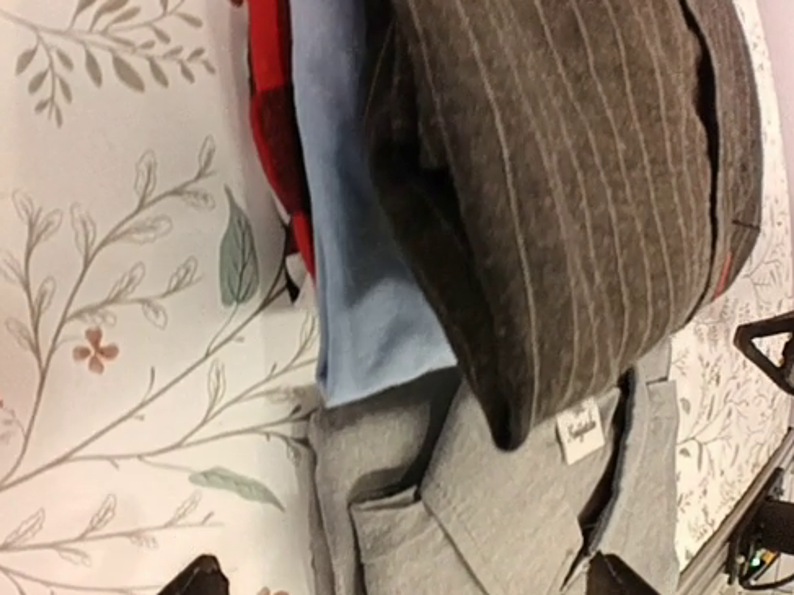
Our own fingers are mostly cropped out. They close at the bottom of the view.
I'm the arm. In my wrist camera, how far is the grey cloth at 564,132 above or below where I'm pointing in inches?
up: 2.8

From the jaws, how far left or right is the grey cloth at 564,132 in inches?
right: 1.5

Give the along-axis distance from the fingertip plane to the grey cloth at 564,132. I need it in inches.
2.7

